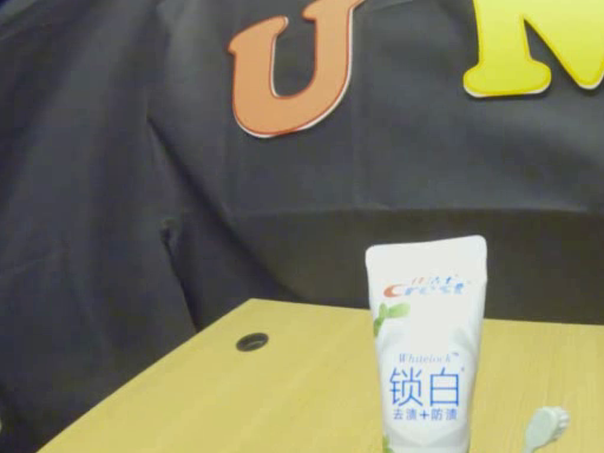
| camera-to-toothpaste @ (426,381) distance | 10 cm |
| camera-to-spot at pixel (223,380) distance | 53 cm |
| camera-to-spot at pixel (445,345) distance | 10 cm |
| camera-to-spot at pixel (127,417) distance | 47 cm |
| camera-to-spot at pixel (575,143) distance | 38 cm |
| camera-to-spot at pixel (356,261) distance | 64 cm |
